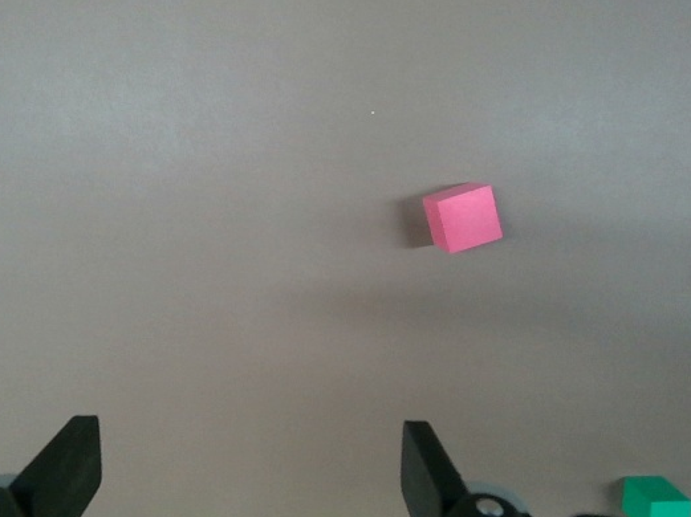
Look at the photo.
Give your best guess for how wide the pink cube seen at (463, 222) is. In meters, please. Around 0.069 meters.
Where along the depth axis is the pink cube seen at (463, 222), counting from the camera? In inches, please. Around 21.5 inches.
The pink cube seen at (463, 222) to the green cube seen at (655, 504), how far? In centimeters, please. Around 43.7 centimeters.
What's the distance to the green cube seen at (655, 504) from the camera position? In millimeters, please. Around 623 millimeters.
